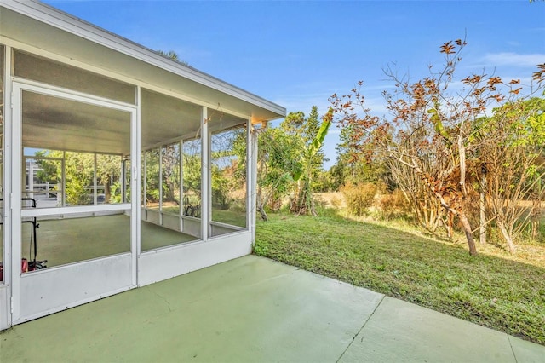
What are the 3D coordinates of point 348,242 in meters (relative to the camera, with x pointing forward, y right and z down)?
(5.18, 1.69, 1.35)

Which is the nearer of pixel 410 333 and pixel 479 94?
pixel 410 333

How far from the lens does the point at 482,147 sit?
4.71 meters

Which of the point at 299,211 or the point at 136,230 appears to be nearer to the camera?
the point at 136,230

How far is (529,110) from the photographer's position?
13.8ft

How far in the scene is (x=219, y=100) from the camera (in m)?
3.92

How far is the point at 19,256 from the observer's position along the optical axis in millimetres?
2258

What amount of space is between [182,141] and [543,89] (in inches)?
285

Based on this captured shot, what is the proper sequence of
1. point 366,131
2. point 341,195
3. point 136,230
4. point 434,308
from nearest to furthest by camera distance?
point 434,308, point 136,230, point 366,131, point 341,195

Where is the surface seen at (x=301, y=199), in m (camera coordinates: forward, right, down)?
(9.38, 1.18, 0.73)

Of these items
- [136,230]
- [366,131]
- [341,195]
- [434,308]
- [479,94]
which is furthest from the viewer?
[341,195]

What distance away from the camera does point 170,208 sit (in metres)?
6.74

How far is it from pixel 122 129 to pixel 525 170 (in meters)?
8.28

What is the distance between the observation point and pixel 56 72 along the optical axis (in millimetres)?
2617

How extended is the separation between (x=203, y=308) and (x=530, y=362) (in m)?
2.93

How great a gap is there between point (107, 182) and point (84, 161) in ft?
4.72

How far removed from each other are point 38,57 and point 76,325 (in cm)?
276

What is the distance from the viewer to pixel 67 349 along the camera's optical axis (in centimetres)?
195

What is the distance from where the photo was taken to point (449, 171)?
4.55 meters

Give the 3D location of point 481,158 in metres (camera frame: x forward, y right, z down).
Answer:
(4.83, 4.32, -0.47)

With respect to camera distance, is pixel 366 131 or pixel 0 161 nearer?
pixel 0 161

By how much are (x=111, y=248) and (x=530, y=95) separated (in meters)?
8.18

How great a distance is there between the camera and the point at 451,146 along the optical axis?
4.79 meters
